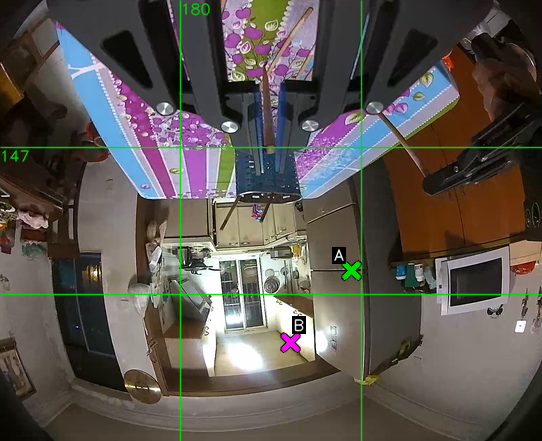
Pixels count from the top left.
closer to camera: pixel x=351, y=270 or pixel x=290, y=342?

pixel x=351, y=270

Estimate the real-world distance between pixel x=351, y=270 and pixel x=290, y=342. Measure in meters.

2.30

